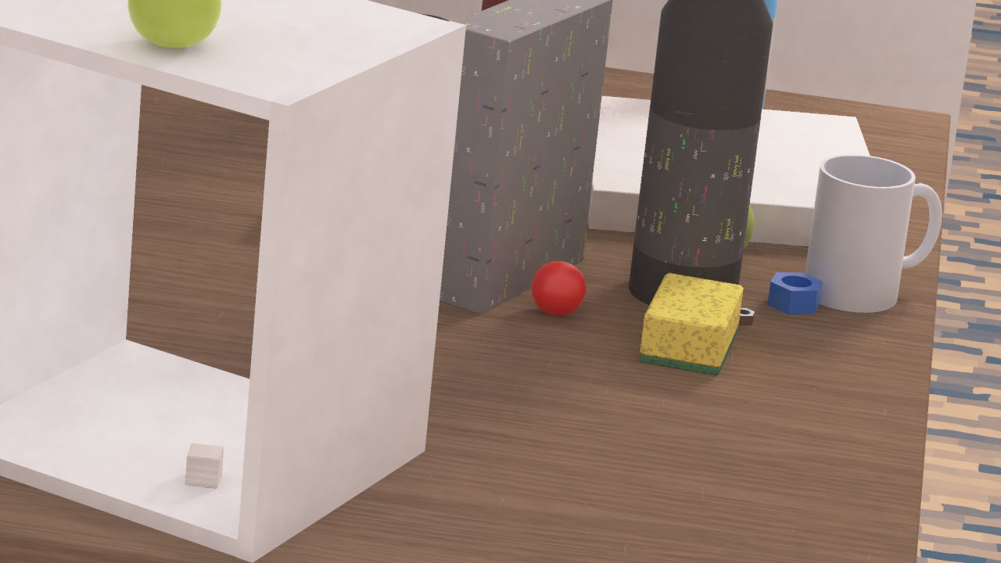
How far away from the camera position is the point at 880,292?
2800 mm

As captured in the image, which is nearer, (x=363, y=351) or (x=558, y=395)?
(x=363, y=351)

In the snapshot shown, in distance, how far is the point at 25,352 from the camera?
2.458m

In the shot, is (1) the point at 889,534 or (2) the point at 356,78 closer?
(2) the point at 356,78

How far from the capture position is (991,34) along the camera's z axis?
643.9cm

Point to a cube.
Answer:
[204, 465]

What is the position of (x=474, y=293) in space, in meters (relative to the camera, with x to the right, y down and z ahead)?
(-0.020, 0.009, 2.717)

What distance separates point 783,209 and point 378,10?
644 millimetres

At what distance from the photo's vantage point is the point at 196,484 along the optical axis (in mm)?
2353

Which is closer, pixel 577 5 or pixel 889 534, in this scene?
pixel 889 534

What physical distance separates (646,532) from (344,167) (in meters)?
0.343

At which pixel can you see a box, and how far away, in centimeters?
(523, 145), 270.3 centimeters

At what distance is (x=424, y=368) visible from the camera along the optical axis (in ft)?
7.995

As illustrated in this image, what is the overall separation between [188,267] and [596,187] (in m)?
0.369

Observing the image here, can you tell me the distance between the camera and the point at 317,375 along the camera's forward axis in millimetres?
2296

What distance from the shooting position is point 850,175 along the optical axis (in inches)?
111.58

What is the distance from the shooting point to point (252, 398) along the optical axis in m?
2.245

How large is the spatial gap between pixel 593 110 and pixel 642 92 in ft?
1.581

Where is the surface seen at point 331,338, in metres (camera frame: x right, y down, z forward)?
(-0.112, 0.037, 2.300)
